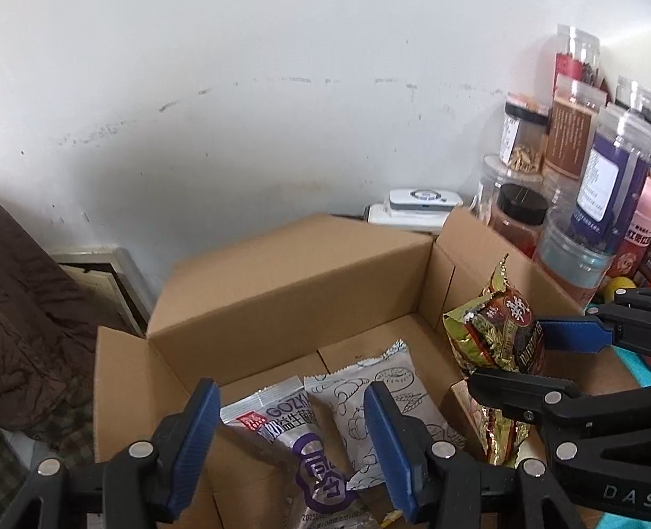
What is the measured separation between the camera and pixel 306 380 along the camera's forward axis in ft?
0.73

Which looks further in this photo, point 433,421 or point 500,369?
point 433,421

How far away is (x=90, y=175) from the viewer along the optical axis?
490mm

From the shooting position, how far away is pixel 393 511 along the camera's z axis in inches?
6.51

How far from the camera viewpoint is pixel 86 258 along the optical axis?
62.2cm

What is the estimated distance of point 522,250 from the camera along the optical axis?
0.30 metres

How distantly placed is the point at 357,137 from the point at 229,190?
21.5 cm

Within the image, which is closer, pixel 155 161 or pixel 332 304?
pixel 332 304

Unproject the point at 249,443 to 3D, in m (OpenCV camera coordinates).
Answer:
(-0.055, 0.133, 0.213)

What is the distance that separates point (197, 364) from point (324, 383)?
0.10 m

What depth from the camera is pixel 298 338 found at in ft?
0.83

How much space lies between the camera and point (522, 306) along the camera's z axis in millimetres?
133

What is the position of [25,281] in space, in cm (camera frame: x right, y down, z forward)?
(-56.1, 1.3, 42.2)

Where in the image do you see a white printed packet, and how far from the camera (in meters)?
(349,411), 0.197 meters

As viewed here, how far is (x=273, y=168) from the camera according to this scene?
1.490 ft

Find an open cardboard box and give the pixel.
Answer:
[290,282]

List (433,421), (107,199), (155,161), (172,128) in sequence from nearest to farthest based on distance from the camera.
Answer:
(433,421) → (172,128) → (155,161) → (107,199)

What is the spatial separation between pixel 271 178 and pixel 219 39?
22.0 centimetres

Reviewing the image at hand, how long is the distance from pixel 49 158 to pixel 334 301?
660 mm
